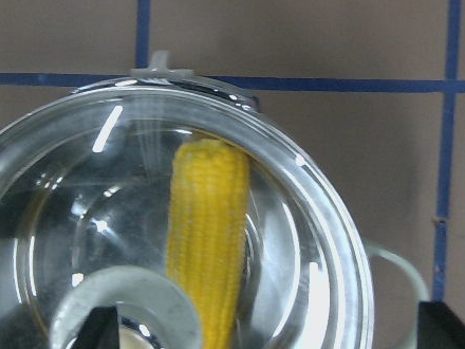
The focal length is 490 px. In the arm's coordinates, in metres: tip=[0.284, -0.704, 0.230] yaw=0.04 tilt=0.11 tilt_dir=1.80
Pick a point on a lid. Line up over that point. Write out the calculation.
Lid: pixel (310, 232)
Spot straight below the gripper: (252, 223)
Error right in the image: about 0.032 m
Error up in the image: about 0.005 m
Image right, in the arm's axes = (cos(yaw), sin(yaw)) = (cos(0.04), sin(0.04)) = (0.999, 0.040)
Image up, in the arm's axes = (-sin(yaw), cos(yaw)) = (-0.040, 0.999)
Move = error right * image right + error up * image up = 0.032 * (0.999, 0.040) + 0.005 * (-0.040, 0.999) = (0.032, 0.006) m
Target = tip + move = (0.284, -0.704) + (0.032, 0.006) = (0.316, -0.698) m
Length of the move = sqrt(0.032^2 + 0.006^2) = 0.033 m
Lined up already (within 0.02 m)? 0.033 >= 0.02, so no
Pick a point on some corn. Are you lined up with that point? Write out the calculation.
Corn: pixel (205, 243)
Spot straight below the gripper: (252, 223)
Error right in the image: about -0.030 m
Error up in the image: about -0.003 m
Image right, in the arm's axes = (cos(yaw), sin(yaw)) = (cos(0.04), sin(0.04)) = (0.999, 0.040)
Image up, in the arm's axes = (-sin(yaw), cos(yaw)) = (-0.040, 0.999)
Move = error right * image right + error up * image up = -0.030 * (0.999, 0.040) + (-0.003) * (-0.040, 0.999) = (-0.030, -0.004) m
Target = tip + move = (0.284, -0.704) + (-0.030, -0.004) = (0.254, -0.708) m
Length of the move = sqrt((-0.030)^2 + (-0.004)^2) = 0.030 m
Lined up (within 0.02 m)? 0.030 >= 0.02, so no
